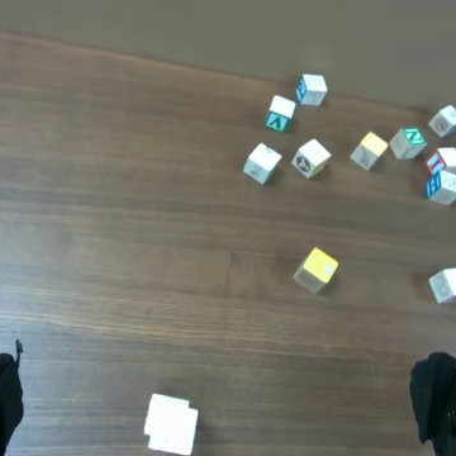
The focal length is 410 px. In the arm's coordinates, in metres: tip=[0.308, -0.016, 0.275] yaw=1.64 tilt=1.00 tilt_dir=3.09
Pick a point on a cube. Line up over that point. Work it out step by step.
Cube: pixel (450, 283)
Where the gripper would land: (158, 440)
Error right in the picture ≈ 0.302 m
Error up in the picture ≈ 0.160 m
Picture right, in the arm's axes = (cos(yaw), sin(yaw)) = (cos(1.64), sin(1.64)) = (-0.069, 0.998)
Picture up, in the arm's axes = (-sin(yaw), cos(yaw)) = (-0.998, -0.069)
Move = error right × picture right + error up × picture up = 0.302 × (-0.069, 0.998) + 0.160 × (-0.998, -0.069) = (-0.181, 0.290) m
Target = tip + move = (0.308, -0.016) + (-0.181, 0.290) = (0.127, 0.274) m
Distance to move = √((-0.181)² + 0.290²) = 0.342 m
Lined up already (within 0.02 m)? 0.342 ≥ 0.02, so no
